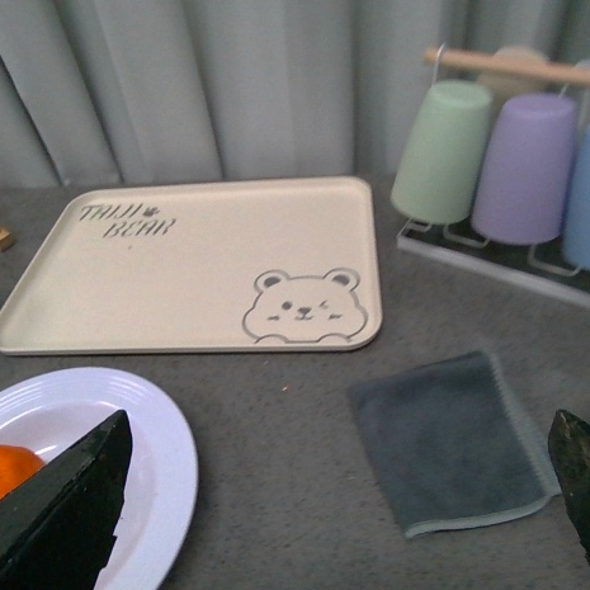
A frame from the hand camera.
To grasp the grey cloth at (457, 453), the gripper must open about 12.0 centimeters.
